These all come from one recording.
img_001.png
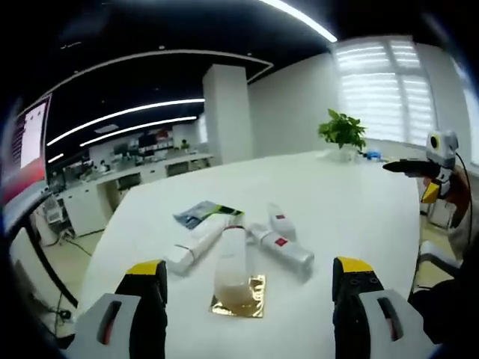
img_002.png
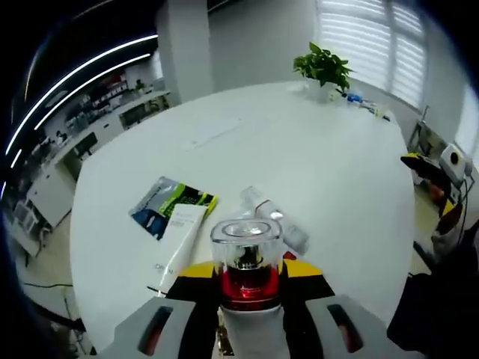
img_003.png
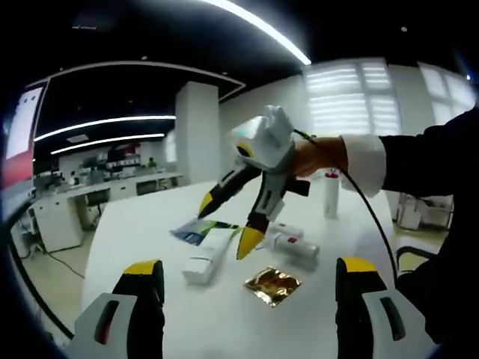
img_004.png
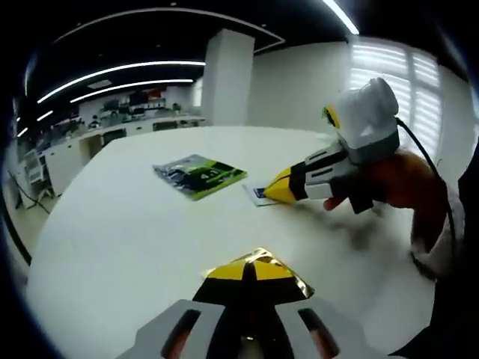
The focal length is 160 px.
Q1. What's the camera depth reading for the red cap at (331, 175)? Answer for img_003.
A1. Approx. 0.39 m

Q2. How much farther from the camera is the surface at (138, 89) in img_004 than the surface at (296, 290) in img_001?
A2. 3.21 m

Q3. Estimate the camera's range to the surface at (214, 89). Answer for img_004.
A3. Approx. 2.27 m

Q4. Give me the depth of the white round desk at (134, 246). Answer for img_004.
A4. Approx. 0.12 m

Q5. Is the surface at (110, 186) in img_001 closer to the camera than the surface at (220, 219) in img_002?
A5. No

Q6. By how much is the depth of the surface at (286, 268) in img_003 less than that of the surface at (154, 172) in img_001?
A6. 1.78 m

